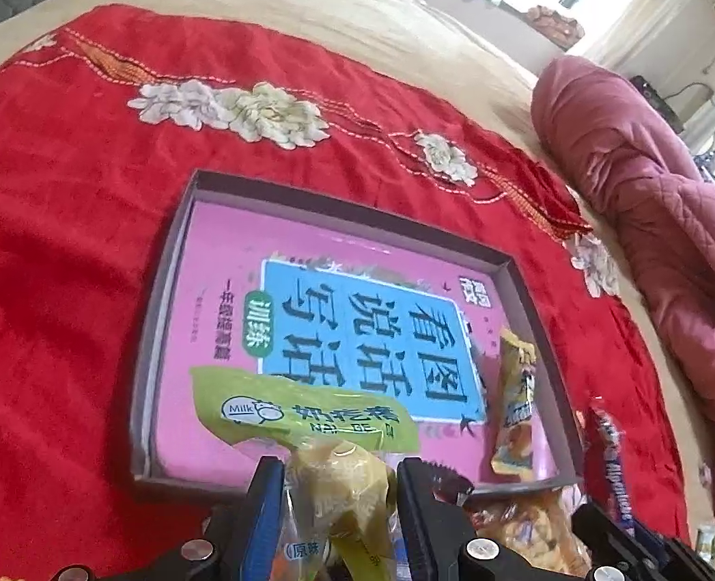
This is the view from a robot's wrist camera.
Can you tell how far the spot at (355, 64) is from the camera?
Maybe 23 inches.

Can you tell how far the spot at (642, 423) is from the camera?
Maybe 16 inches.

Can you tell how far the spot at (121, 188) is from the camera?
Maybe 10 inches.

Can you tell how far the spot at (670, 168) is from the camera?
Maybe 26 inches.

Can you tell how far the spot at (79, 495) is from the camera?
Maybe 6 inches.

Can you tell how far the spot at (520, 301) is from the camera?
Maybe 15 inches.

